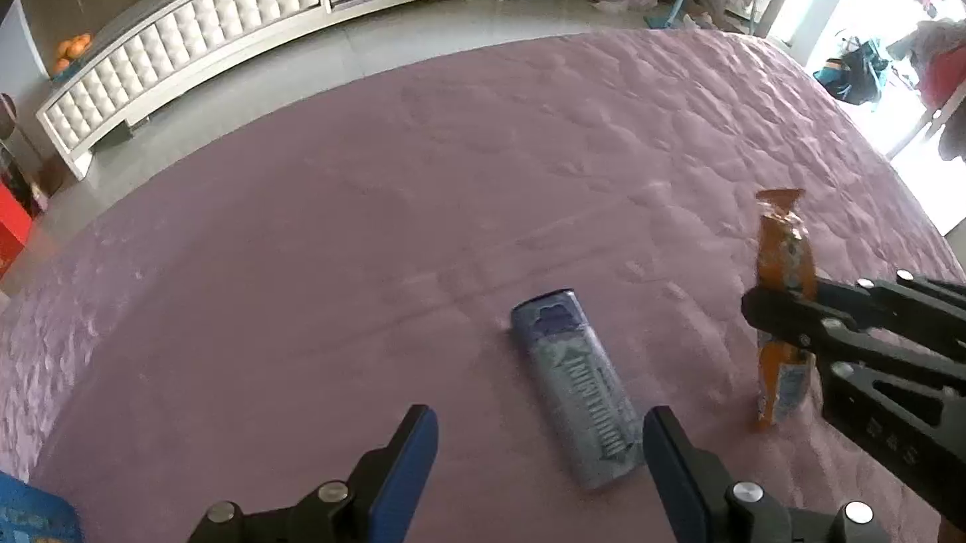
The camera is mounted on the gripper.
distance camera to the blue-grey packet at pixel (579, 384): 14.9cm.
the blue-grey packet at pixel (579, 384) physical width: 3.1cm.
